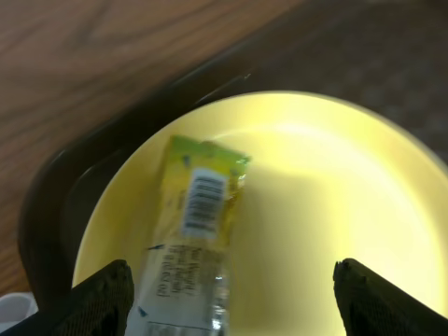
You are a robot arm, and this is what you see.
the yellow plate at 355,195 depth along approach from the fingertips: 66 millimetres.
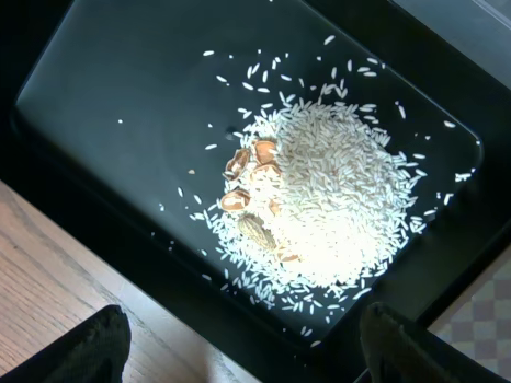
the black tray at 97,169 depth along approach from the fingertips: 140 millimetres.
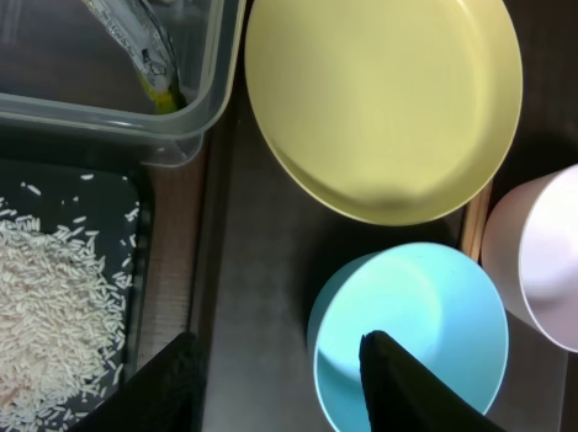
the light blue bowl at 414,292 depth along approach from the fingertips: 140 millimetres.
